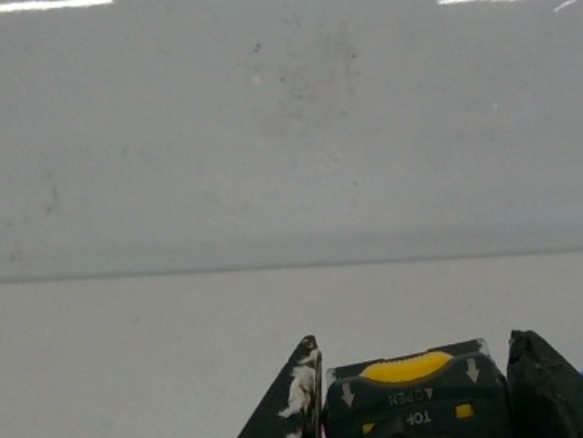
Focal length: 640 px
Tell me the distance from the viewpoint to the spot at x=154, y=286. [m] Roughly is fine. 0.58 m
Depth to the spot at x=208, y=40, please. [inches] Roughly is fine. 20 in
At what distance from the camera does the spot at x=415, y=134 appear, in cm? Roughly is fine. 53 cm
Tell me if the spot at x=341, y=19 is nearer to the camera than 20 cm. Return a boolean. false
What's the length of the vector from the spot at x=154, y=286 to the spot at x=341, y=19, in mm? 279 mm
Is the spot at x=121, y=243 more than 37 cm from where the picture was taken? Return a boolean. true
